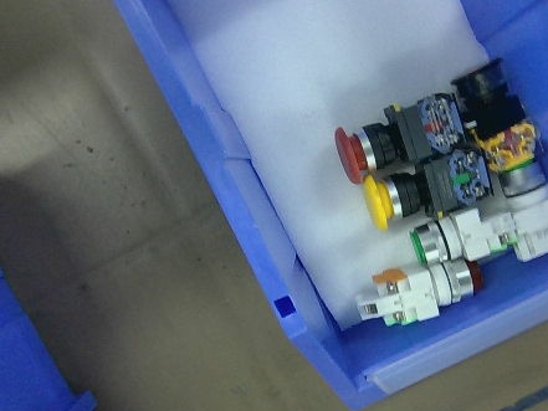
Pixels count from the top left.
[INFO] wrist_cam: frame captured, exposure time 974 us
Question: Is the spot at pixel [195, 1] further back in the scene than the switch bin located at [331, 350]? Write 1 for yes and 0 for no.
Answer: 1

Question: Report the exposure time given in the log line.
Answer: 974 us

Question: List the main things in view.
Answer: Blue plastic bin, several push-button switches

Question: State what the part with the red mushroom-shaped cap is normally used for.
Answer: Stopping a machine when pressed

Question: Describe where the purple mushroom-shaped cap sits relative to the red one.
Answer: The mushroom-shaped cap just below the red one is yellow, not purple.

